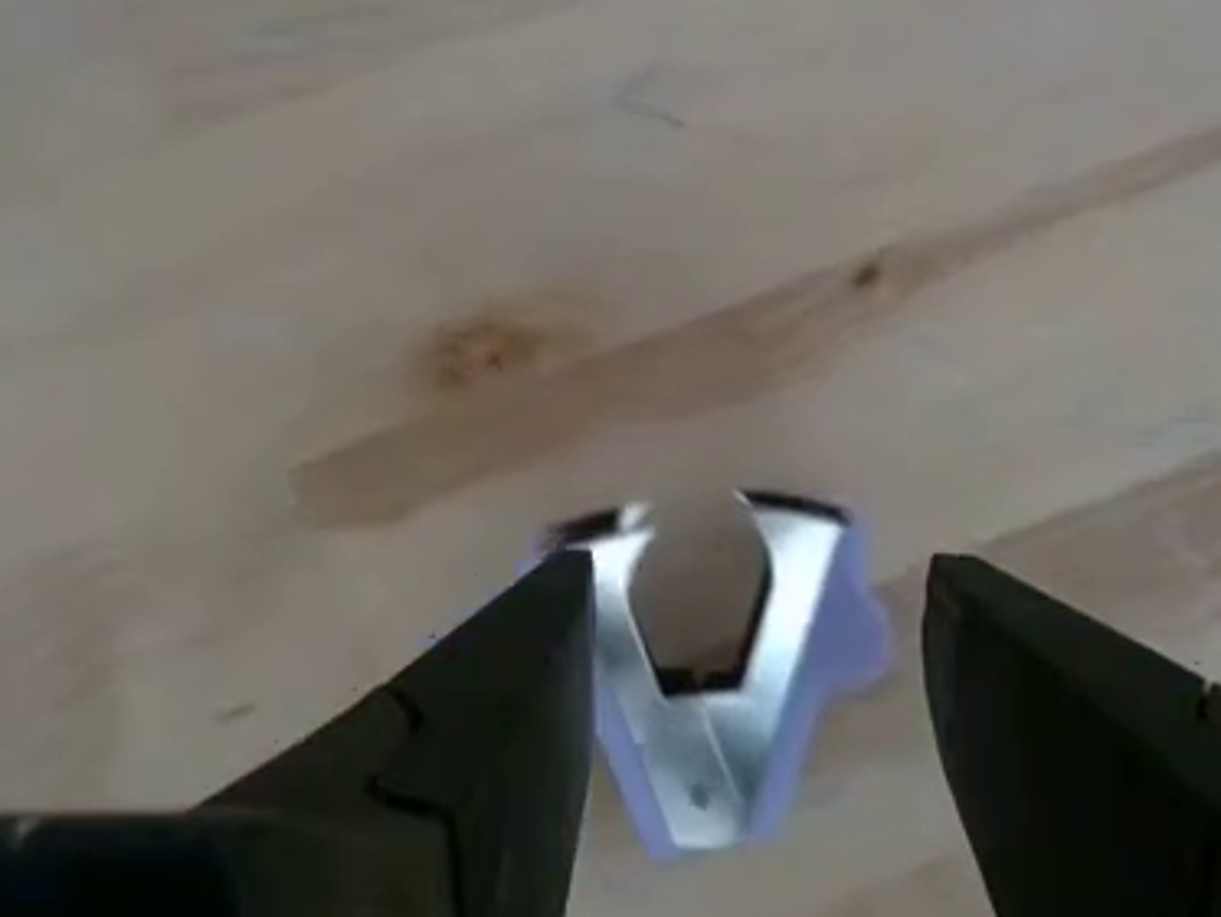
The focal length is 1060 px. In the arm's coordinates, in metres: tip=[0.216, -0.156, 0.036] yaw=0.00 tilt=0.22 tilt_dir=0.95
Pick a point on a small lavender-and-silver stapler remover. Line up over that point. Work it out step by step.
Small lavender-and-silver stapler remover: at (708, 659)
Going straight down, the gripper lands at: (686, 482)
Error right in the picture ≈ 0.003 m
Error up in the picture ≈ -0.027 m
Picture right, in the arm's axes = (cos(yaw), sin(yaw)) = (cos(0.00), sin(0.00)) = (1.000, 0.000)
Picture up, in the arm's axes = (-sin(yaw), cos(yaw)) = (0.000, 1.000)
Move = error right * picture right + error up * picture up = 0.003 * (1.000, 0.000) + (-0.027) * (0.000, 1.000) = (0.003, -0.027) m
New position = tip + move = (0.216, -0.156) + (0.003, -0.027) = (0.219, -0.183) m
Distance to move = sqrt(0.003^2 + (-0.027)^2) = 0.027 m
Lined up before moving (within 0.02 m)? 0.027 >= 0.02, so no
